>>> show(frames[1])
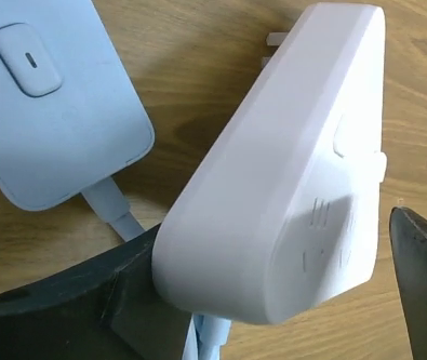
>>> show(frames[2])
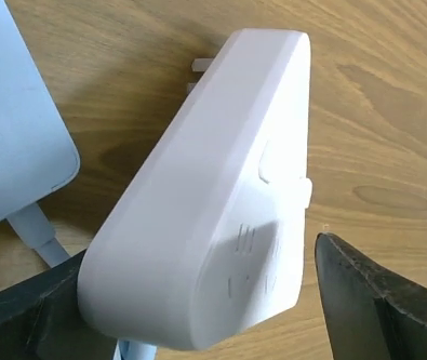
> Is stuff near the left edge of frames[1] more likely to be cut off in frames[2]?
yes
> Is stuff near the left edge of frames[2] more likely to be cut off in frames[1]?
no
